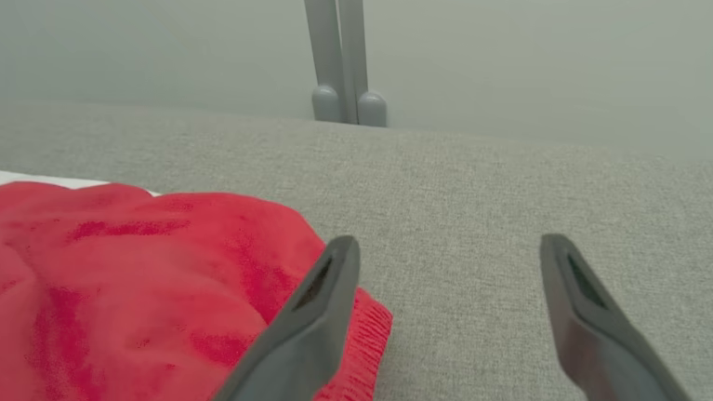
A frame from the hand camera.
By what amount is the surface at 26,33 deeper than the surface at 240,161? I need it in centimetres. -> 40.8
Compared with the surface at 6,131, is the surface at 643,75 closer to the camera? Yes or no? -> no
Please report the distance between the lens and the surface at 599,60. I need it in centimetres. -> 53.4
Which is at less depth: the surface at 545,12 or the surface at 306,50? -> surface at 545,12
